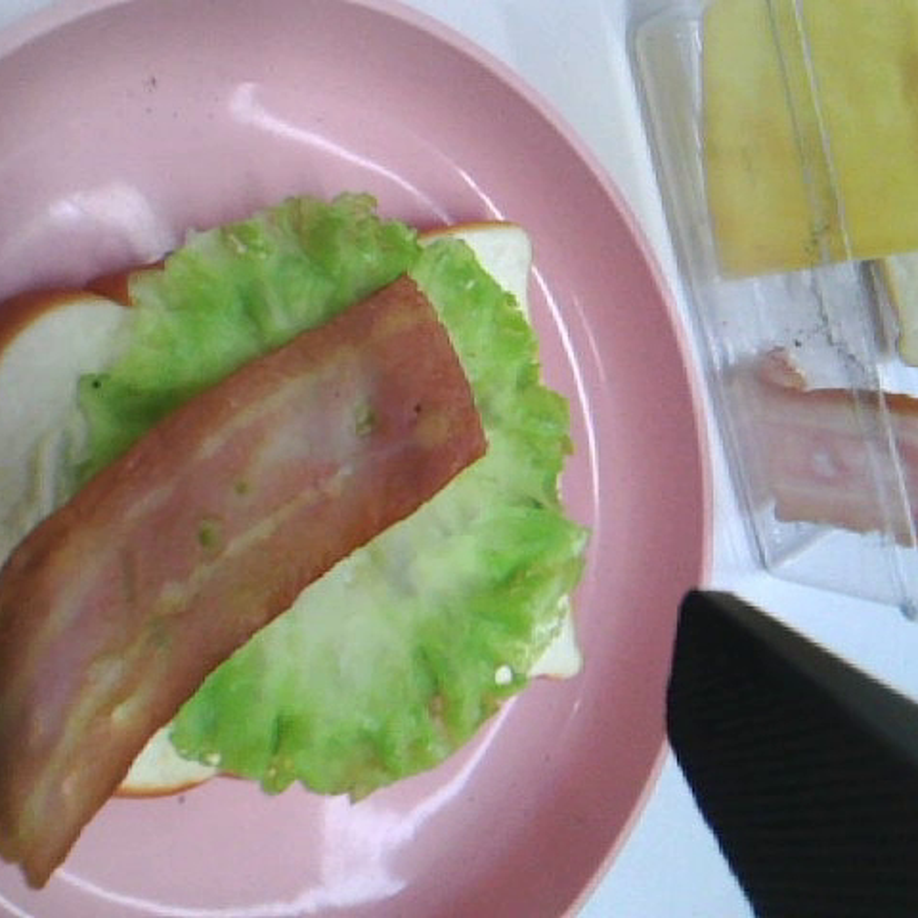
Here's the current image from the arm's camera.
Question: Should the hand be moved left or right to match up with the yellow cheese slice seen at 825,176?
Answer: Going by the photo, right.

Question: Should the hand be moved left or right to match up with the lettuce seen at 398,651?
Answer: Going by the photo, right.

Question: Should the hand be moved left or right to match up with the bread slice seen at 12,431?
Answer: Going by the photo, left.

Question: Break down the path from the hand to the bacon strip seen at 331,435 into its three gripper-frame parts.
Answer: That's 0.3 centimeters to the right, 0.8 centimeters up and 5.9 centimeters forward.

